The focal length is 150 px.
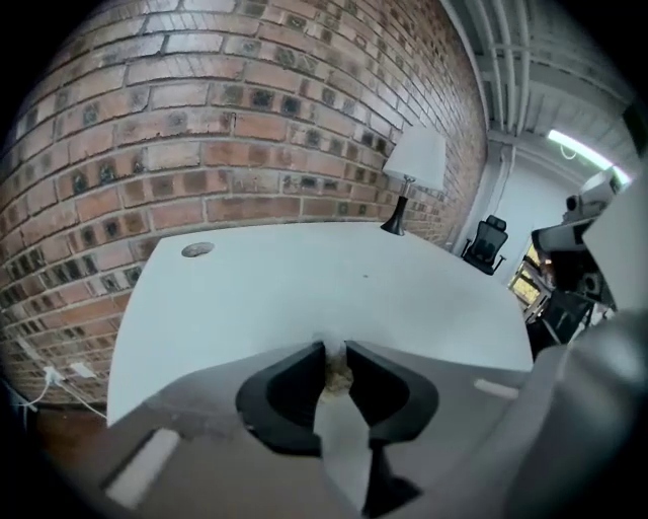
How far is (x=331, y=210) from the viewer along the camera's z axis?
47.6 cm

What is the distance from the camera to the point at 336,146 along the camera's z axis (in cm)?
36.5

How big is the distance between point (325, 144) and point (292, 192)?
15.9cm

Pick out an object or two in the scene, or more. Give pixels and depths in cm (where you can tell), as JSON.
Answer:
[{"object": "brick wall", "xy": [204, 123]}, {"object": "black office chair", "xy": [488, 241]}, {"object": "small crumpled tissue", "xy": [335, 373], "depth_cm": 9.8}, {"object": "table lamp", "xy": [414, 167], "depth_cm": 36.9}]

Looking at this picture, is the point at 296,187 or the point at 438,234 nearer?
the point at 296,187

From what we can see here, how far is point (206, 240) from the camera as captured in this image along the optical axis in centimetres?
25.2

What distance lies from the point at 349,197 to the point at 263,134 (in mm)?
319

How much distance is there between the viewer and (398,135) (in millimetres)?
456

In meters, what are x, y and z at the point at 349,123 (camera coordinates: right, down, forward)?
(0.059, -0.407, 0.342)

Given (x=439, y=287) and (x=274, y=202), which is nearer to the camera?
(x=439, y=287)

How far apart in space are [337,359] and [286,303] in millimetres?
93

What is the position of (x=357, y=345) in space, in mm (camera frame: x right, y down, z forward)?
(20, 56, 99)

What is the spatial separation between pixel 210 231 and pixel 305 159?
0.287m

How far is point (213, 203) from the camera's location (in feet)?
0.893

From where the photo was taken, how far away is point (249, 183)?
299 millimetres

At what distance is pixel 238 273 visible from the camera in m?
0.196

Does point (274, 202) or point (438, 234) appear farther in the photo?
point (438, 234)

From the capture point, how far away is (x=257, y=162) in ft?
0.931
